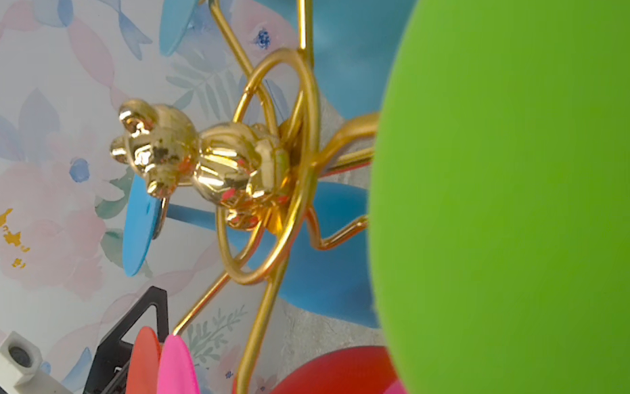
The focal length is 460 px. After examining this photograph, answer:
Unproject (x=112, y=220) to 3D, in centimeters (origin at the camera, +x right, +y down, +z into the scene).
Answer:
(-28.4, 2.9, 59.4)

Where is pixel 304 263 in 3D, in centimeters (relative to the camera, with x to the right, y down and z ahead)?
(-0.8, 3.6, 26.0)

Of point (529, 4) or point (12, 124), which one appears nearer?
point (529, 4)

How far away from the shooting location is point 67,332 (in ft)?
1.830

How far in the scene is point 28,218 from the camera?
1.743ft

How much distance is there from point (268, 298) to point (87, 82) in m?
0.569

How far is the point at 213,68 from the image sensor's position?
0.682m

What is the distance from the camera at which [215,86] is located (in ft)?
2.243

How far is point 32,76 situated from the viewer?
0.543 m

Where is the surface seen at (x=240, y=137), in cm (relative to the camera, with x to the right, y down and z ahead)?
(-2.2, -1.5, 12.9)

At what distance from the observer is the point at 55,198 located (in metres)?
0.552

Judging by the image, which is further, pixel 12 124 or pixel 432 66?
pixel 12 124

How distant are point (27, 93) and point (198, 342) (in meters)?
0.409

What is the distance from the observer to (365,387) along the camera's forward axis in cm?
20.8

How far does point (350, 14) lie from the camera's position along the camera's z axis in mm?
221

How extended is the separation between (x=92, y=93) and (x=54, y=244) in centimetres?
19.8

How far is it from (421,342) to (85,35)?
2.140ft

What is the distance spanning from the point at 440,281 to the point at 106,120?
626 mm

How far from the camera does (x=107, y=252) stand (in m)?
0.589

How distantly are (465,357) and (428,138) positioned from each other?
0.024 m
